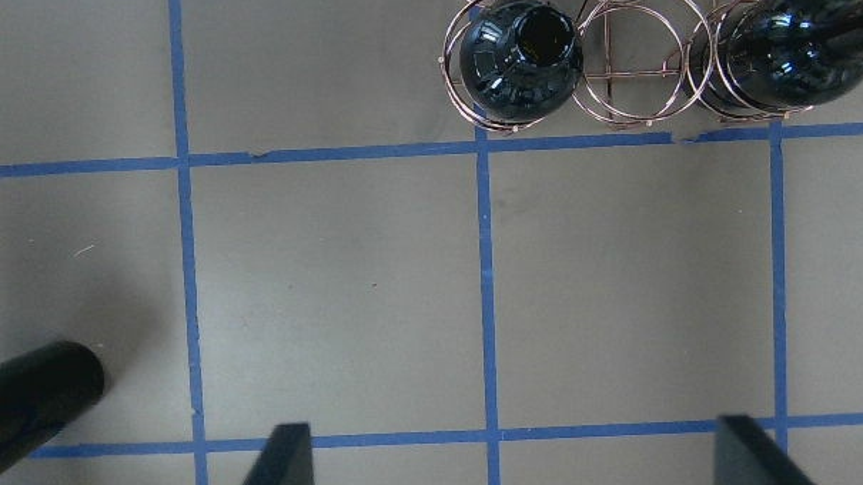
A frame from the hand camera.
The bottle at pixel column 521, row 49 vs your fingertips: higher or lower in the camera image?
Higher.
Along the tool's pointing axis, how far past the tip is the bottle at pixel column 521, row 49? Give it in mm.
About 129 mm.
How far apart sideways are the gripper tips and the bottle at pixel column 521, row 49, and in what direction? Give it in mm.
14 mm to the right.
